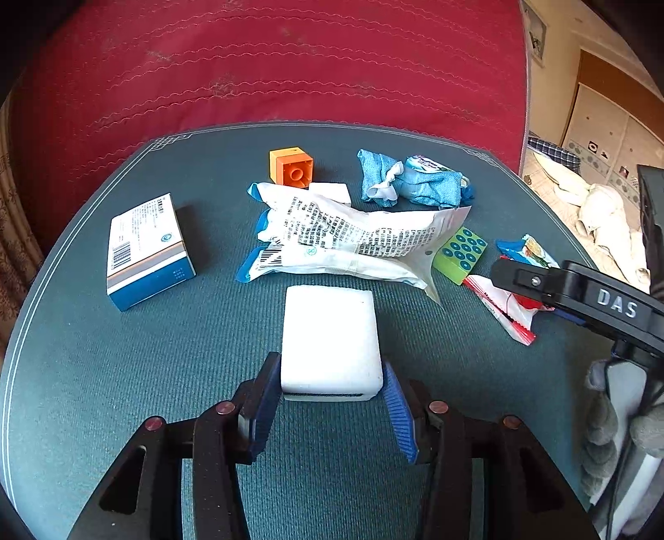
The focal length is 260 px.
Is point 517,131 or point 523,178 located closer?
point 517,131

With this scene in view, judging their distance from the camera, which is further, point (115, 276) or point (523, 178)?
point (523, 178)

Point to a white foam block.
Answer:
(330, 339)

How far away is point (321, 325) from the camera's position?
0.11 meters

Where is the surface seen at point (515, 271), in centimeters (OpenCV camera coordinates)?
(10.5, -1.3, 12.1)

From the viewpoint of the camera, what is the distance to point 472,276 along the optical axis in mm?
166

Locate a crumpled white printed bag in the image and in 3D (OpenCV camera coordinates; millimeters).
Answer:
(349, 241), at (9, -29, 141)

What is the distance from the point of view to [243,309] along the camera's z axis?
0.15 metres

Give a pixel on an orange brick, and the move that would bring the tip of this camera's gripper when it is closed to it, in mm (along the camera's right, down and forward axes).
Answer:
(291, 166), offset (-40, -153, 87)

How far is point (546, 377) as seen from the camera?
0.14 m

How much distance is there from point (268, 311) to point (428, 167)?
0.843 ft

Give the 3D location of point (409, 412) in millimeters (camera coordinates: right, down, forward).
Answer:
(25, 39, 77)

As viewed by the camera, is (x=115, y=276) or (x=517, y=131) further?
(x=517, y=131)

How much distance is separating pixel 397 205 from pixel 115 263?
0.25m

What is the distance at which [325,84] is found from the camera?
0.43 meters

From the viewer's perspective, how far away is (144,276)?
0.13 metres

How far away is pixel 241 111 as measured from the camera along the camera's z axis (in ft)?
1.42

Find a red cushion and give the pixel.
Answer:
(270, 62)

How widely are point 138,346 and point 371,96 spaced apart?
63.2 cm

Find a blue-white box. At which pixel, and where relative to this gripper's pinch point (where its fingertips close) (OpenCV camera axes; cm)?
(145, 249), offset (-13.0, -6.5, 1.1)

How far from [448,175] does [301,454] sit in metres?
0.25

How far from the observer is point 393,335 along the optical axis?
5.86 inches

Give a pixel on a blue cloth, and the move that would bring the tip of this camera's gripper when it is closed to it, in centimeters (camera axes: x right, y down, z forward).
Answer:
[411,183], offset (7.5, -14.0, 9.1)
